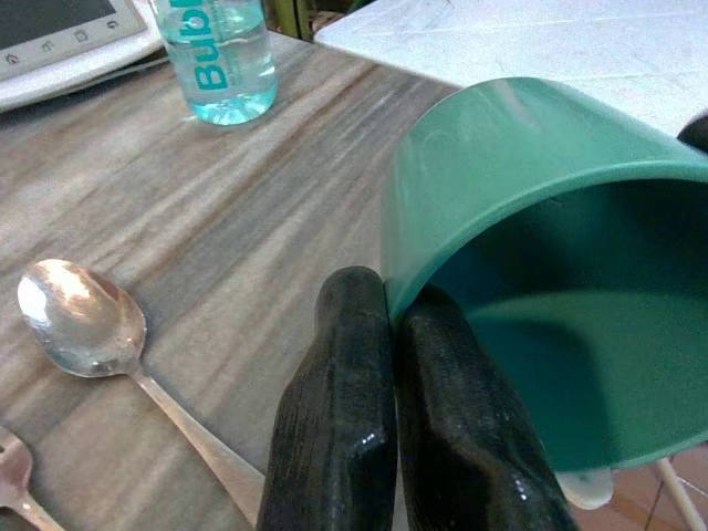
Query: The point at (74, 174) and the fork at pixel (12, 475): which one is nearer to the camera?
Result: the fork at pixel (12, 475)
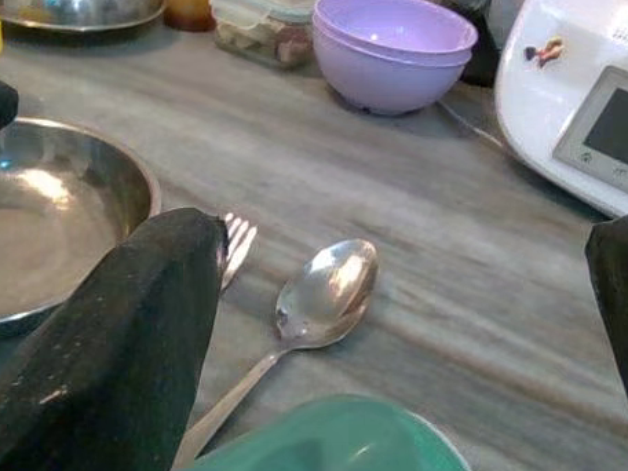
Query: The point at (435, 397) and the point at (258, 207): which one is nearer to the camera?
Result: the point at (435, 397)
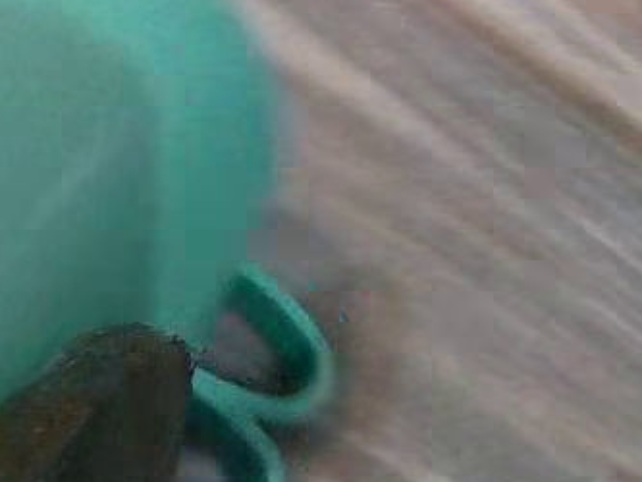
Query: The point at (93, 147) and the point at (614, 24): which one is nearer to the camera?
Result: the point at (93, 147)
